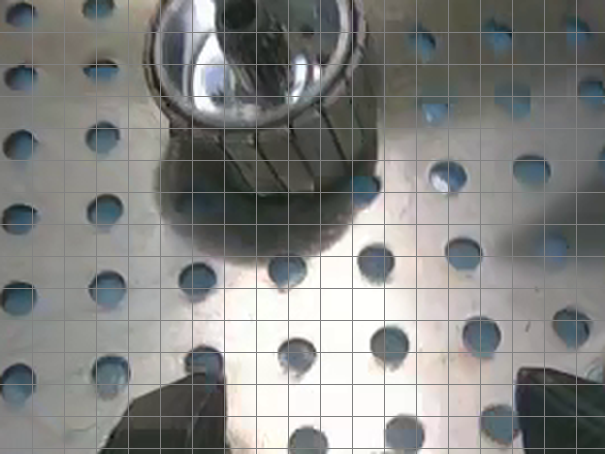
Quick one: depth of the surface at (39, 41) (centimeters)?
approx. 17.3 centimetres

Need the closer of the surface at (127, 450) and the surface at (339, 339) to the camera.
the surface at (127, 450)

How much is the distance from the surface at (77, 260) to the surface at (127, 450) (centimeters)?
approx. 6.7 centimetres

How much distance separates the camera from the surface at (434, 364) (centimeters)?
approx. 14.2 centimetres

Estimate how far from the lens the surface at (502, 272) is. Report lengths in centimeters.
approx. 14.9 centimetres

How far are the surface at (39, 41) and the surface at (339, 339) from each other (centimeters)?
approx. 8.3 centimetres

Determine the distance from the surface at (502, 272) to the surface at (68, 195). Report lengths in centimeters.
approx. 7.6 centimetres

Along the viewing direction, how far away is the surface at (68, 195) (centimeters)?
approx. 15.6 centimetres

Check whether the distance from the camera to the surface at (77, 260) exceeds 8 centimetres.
yes

